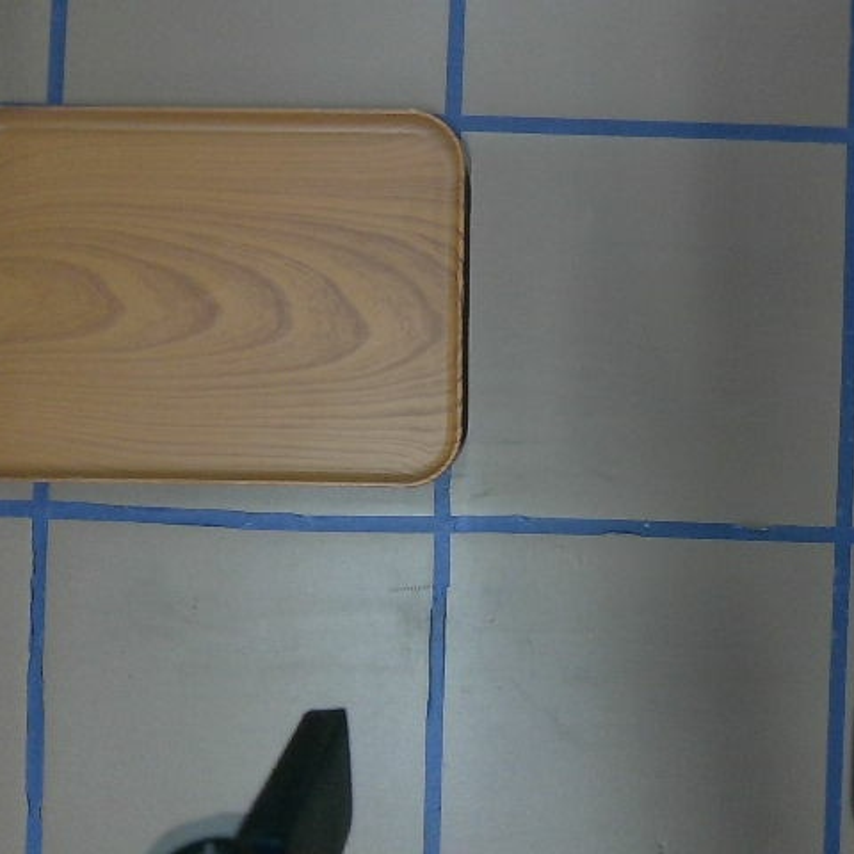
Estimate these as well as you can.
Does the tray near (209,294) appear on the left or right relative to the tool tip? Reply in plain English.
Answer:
Easy: left.
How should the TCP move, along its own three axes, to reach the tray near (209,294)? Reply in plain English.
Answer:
Move the gripper 207 mm to the left, 103 mm up and 349 mm forward.
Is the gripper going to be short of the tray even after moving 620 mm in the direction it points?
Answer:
no
